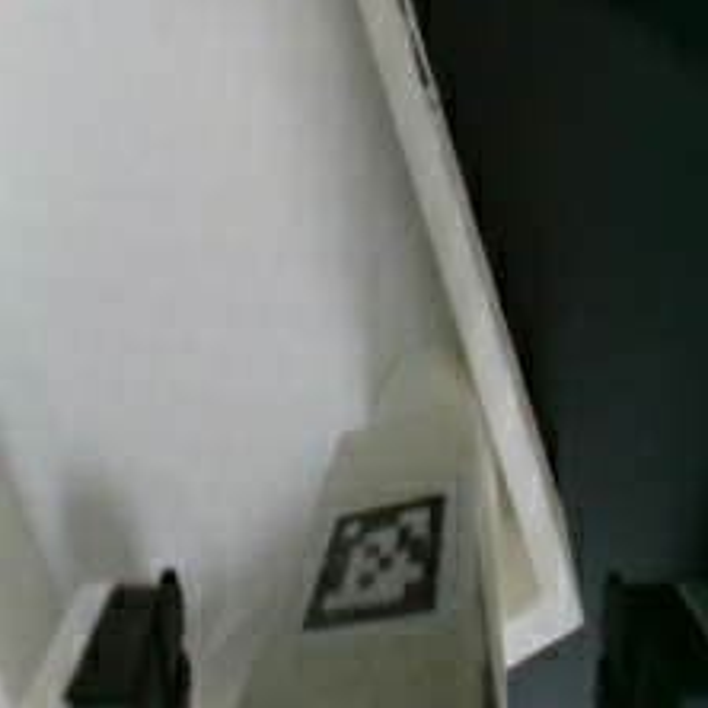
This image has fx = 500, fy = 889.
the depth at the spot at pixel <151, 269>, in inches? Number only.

5.9

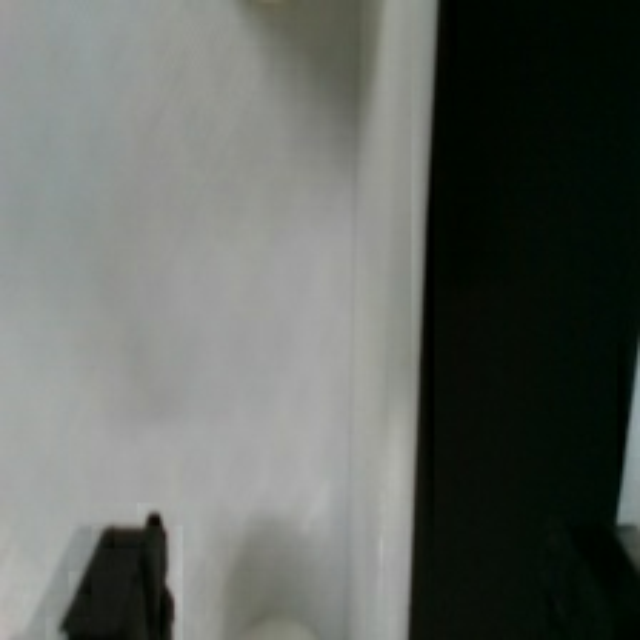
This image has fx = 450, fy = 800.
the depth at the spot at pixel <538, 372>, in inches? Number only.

4.6

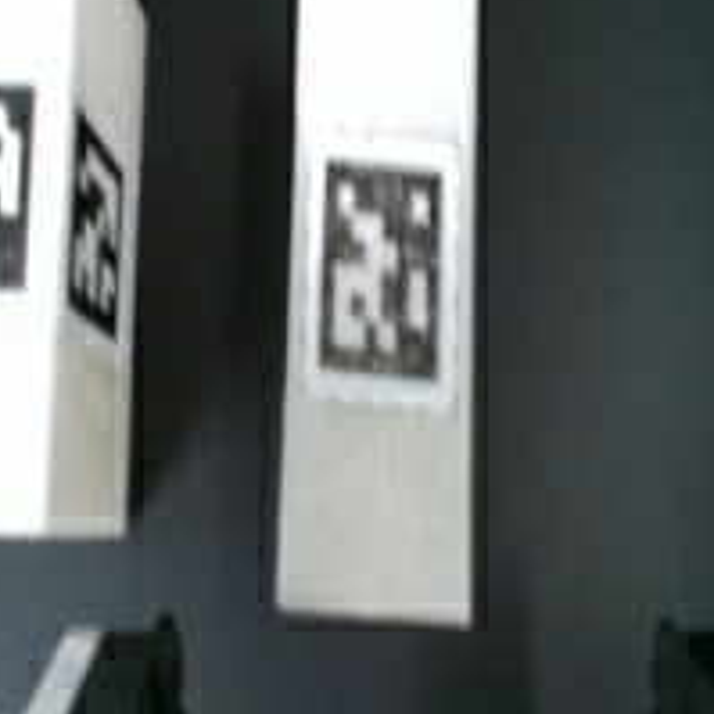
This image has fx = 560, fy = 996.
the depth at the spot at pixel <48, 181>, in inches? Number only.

3.8

